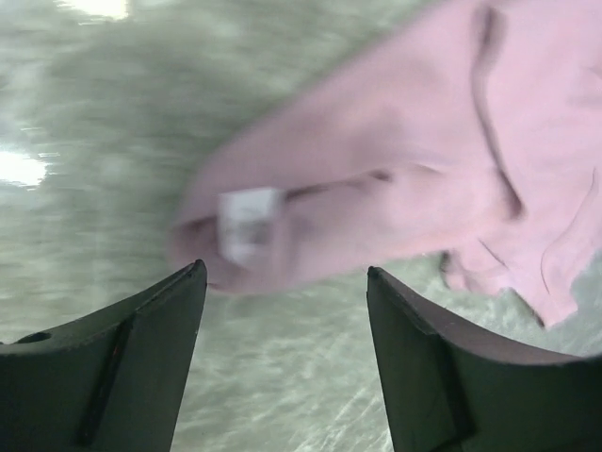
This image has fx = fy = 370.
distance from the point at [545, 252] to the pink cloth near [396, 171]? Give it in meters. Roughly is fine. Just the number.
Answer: 0.24
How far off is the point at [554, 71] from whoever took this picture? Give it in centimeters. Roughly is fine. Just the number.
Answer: 28
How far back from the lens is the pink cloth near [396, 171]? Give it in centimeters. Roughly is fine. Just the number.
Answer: 25
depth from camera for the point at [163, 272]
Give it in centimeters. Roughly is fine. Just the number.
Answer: 20
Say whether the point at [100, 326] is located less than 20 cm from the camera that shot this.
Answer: Yes
